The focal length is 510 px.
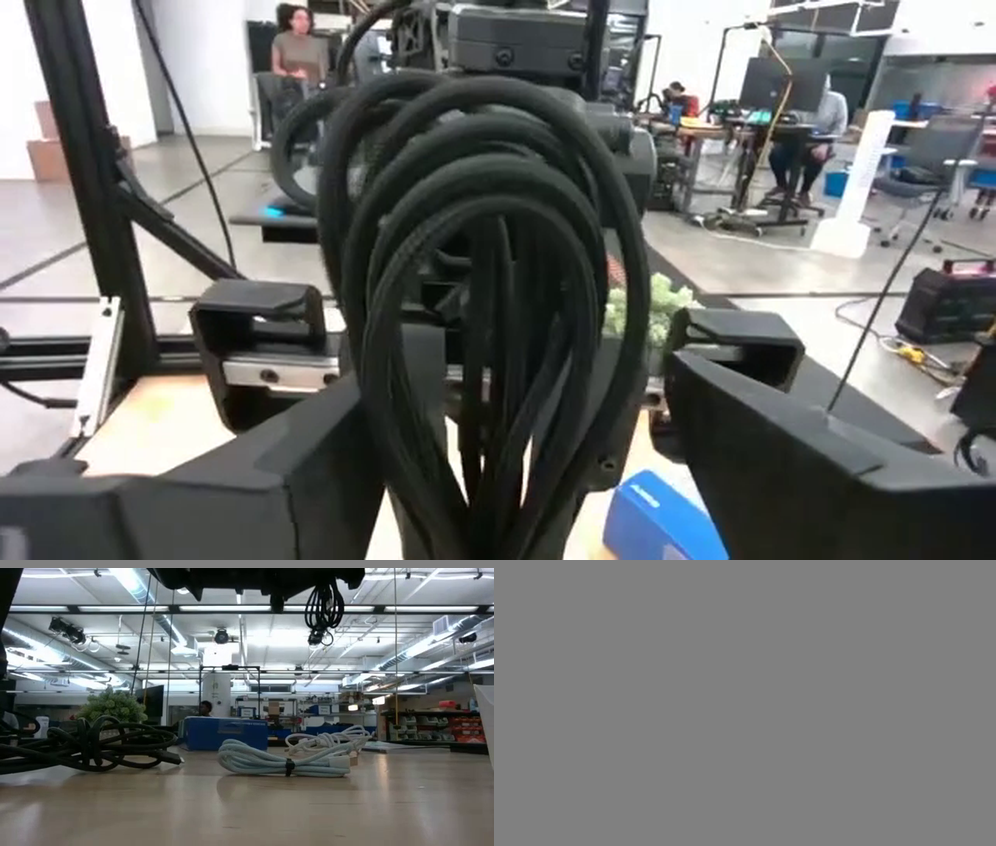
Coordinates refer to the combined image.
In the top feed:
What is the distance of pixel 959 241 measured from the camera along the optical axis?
4.379 metres

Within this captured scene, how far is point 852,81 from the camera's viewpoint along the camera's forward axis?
5017 millimetres

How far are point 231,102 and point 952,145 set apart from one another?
6.985 m

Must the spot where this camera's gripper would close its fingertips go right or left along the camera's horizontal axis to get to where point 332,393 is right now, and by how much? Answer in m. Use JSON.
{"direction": "left", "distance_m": 0.037}

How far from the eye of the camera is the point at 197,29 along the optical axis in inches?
195.05

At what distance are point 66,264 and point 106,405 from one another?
11.790ft

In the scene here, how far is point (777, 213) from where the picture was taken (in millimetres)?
5001

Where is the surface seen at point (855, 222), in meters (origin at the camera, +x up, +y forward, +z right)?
(0.553, 4.472, 3.228)

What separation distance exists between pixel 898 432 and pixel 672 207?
369.8 centimetres

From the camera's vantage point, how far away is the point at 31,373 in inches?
23.75

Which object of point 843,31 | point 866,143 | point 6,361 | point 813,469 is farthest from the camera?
point 843,31

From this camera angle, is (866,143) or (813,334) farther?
(866,143)

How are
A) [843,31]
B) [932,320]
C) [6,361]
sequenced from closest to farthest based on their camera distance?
1. [6,361]
2. [932,320]
3. [843,31]

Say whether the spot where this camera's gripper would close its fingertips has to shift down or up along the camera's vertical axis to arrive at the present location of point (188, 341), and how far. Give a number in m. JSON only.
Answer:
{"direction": "down", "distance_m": 0.060}

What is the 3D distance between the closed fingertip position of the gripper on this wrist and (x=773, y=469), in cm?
4.8

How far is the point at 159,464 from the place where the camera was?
492 millimetres

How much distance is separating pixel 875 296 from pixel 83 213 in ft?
14.562

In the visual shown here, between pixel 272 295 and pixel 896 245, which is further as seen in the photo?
pixel 896 245

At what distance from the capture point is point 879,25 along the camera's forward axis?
4817mm

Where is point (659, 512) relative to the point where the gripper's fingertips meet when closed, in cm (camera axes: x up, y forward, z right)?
(-15.8, 27.5, 11.4)

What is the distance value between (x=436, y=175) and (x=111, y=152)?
0.633 m

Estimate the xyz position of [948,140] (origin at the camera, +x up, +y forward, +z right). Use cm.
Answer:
(131.8, 455.3, 412.7)

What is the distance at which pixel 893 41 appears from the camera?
4851 millimetres

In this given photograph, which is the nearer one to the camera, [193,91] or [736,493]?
[736,493]

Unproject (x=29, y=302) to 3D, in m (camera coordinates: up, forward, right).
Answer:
(-0.107, 2.763, -2.599)

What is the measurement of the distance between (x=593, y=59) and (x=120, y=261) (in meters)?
0.611

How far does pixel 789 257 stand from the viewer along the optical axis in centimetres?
432.6
